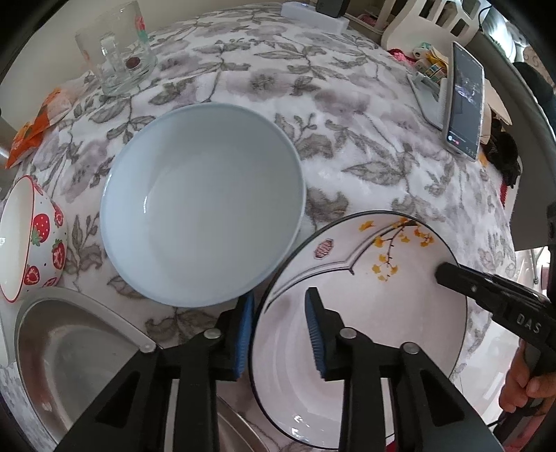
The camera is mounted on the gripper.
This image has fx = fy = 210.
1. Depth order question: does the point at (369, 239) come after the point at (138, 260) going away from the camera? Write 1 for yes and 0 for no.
1
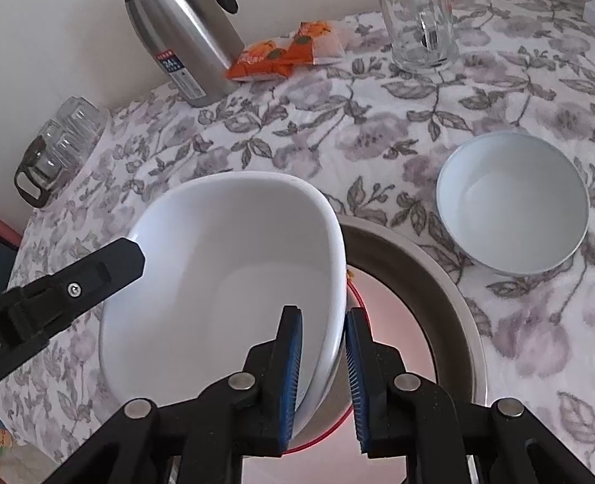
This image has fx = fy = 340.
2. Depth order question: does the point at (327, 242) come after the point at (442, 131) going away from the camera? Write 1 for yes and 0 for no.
0
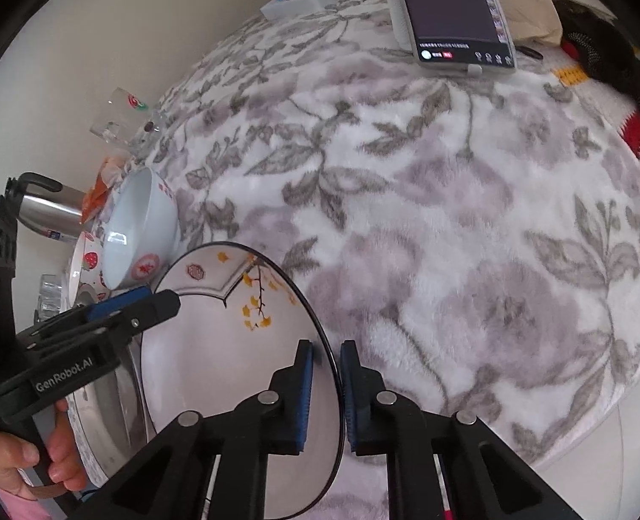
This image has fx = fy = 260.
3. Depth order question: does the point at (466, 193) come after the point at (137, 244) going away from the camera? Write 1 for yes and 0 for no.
0
